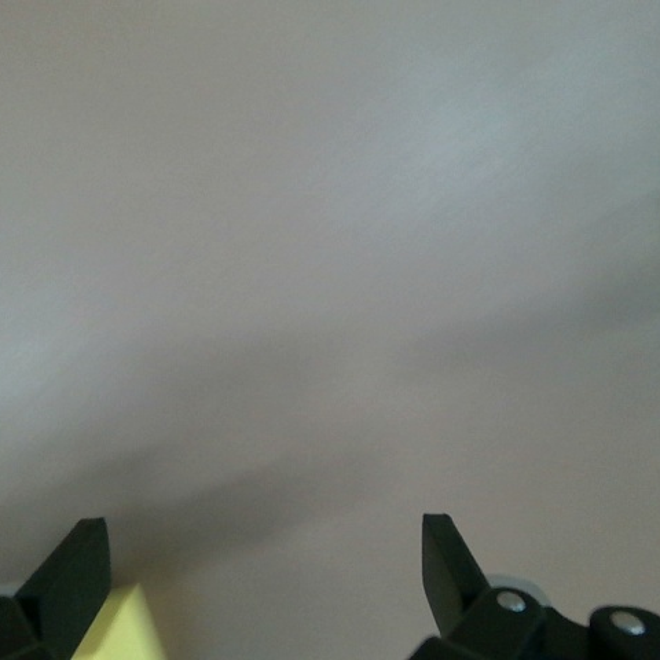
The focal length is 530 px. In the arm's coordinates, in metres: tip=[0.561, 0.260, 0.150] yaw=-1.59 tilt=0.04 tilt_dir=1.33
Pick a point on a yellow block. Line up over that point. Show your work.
Yellow block: pixel (123, 633)
Going straight down, the gripper lands at: (290, 406)
Gap right in the picture ≈ -0.098 m
Gap up in the picture ≈ -0.132 m
Picture right, in the arm's axes = (cos(yaw), sin(yaw)) = (cos(-1.59), sin(-1.59)) = (-0.019, -1.000)
Picture up, in the arm's axes = (-sin(yaw), cos(yaw)) = (1.000, -0.019)
Move = gap right × picture right + gap up × picture up = -0.098 × (-0.019, -1.000) + (-0.132) × (1.000, -0.019) = (-0.130, 0.101) m
Goal = tip + move = (0.561, 0.260) + (-0.130, 0.101) = (0.431, 0.361) m
Distance to move = √((-0.130)² + 0.101²) = 0.165 m
Lined up before the move (within 0.02 m)? 0.165 ≥ 0.02, so no
